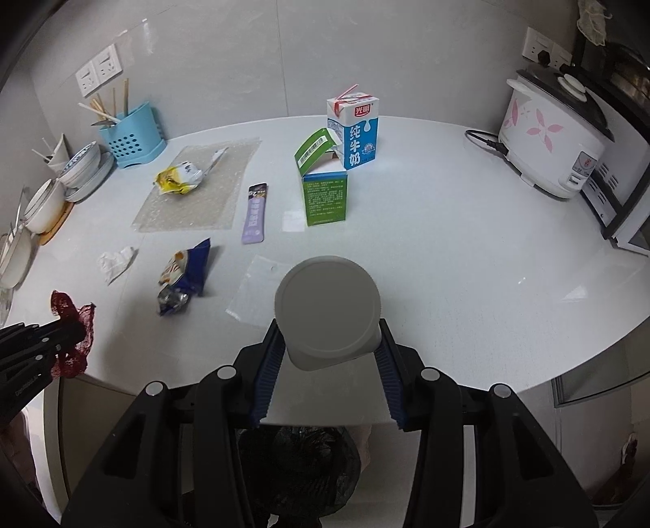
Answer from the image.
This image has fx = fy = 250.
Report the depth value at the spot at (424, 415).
6.1 centimetres
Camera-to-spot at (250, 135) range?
44.5 centimetres
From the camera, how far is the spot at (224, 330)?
23.4 centimetres
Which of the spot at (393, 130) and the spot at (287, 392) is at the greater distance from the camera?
the spot at (393, 130)
